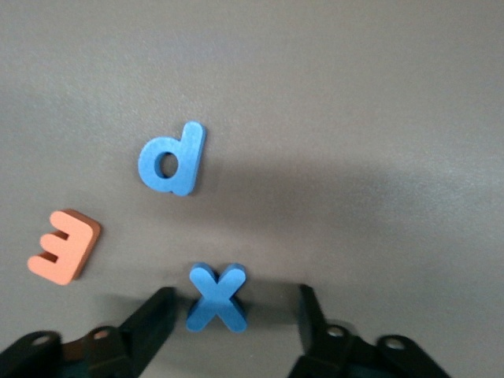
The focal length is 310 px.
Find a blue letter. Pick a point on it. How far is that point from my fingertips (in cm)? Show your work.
Where the fingertips would meet: pixel (235, 307), depth ~ 16.4 cm
Blue letter: pixel (187, 149), depth ~ 13.5 cm
Ahead = object depth - fingertip depth = 13.5 - 16.4 = -2.9 cm
Right of the fingertips ~ -1.9 cm
Down from the fingertips ~ -8.1 cm
Distance = sqrt(ahead**2 + right**2 + down**2) = sqrt((-2.9)**2 + (-1.9)**2 + (-8.1)**2) = 8.8 cm
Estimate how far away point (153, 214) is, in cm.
14.4
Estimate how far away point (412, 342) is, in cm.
10.4
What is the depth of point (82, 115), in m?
0.137
